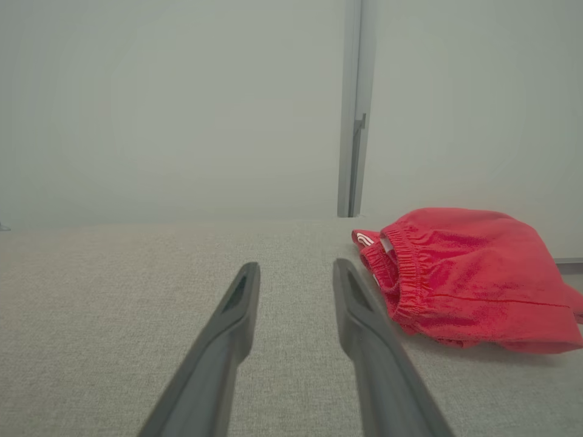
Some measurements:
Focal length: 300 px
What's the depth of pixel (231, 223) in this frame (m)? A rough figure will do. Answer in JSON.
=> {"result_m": 0.49}
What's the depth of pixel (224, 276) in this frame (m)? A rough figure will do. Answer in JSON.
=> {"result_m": 0.35}
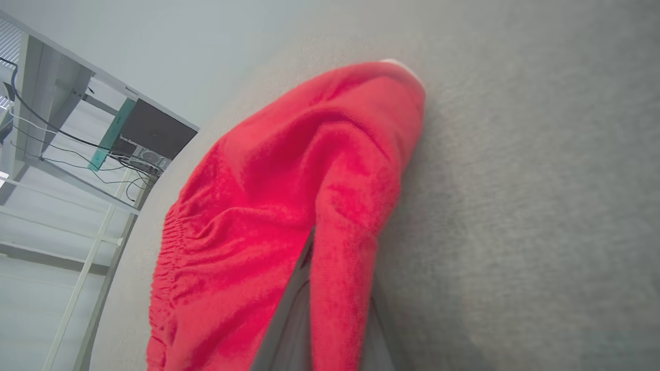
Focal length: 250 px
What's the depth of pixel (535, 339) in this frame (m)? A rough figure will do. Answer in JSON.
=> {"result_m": 0.07}
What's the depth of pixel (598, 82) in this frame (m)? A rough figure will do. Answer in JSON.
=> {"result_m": 0.09}
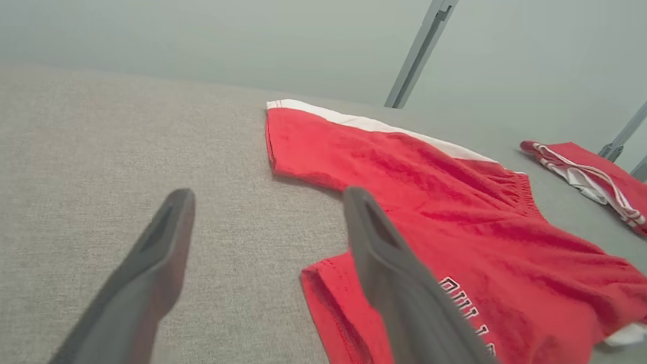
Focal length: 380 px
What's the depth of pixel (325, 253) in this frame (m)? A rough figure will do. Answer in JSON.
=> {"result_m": 0.29}
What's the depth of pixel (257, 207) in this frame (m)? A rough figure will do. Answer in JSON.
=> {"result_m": 0.30}
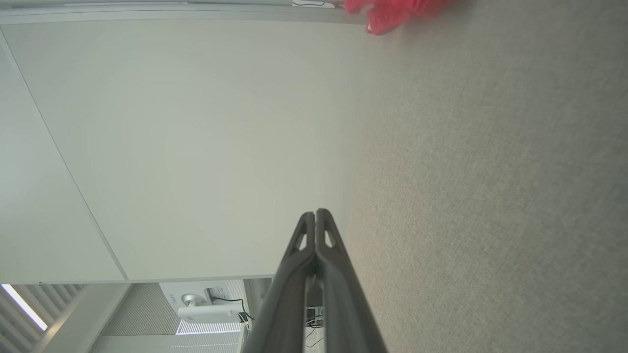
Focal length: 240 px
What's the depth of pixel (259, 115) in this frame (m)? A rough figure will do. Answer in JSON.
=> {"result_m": 0.72}
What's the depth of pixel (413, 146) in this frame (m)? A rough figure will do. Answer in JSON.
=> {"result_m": 0.24}
